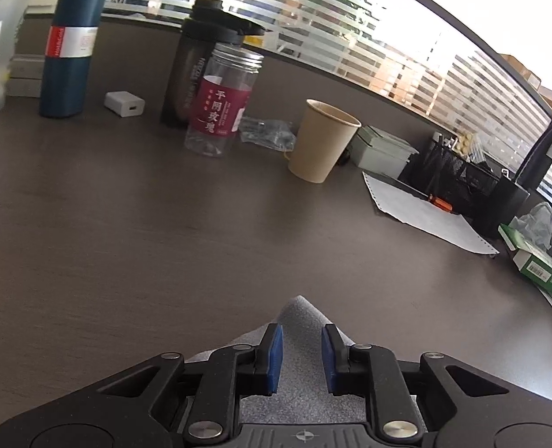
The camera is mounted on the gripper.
pixel 292,200 z distance from camera: 37 cm
closest to lens, pixel 267,89 or pixel 171,198: Pixel 171,198
pixel 223,350 distance from viewpoint: 10 cm
